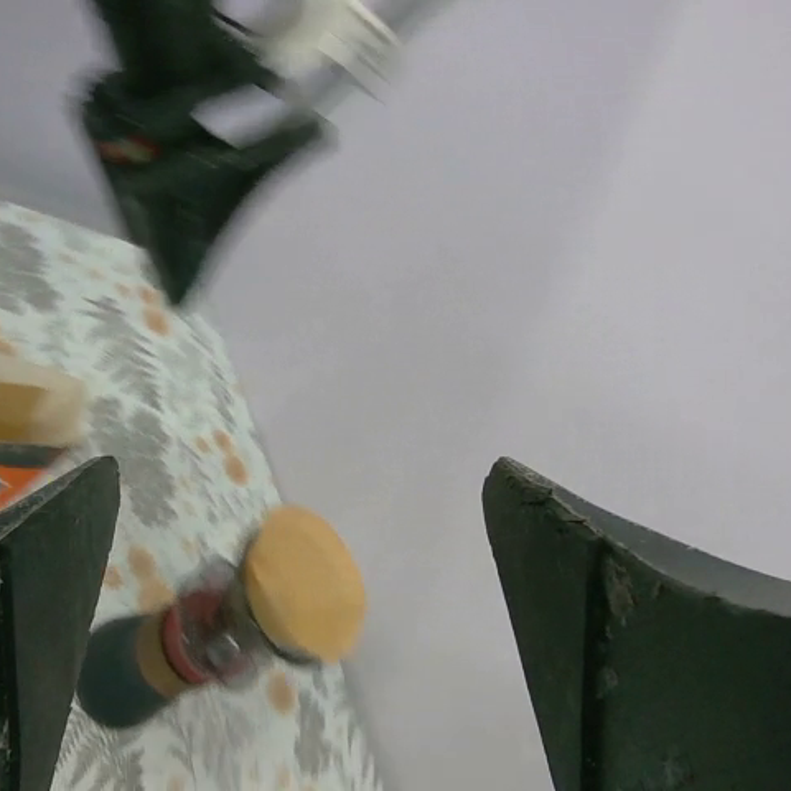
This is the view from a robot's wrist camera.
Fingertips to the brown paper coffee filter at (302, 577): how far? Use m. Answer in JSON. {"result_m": 0.307}
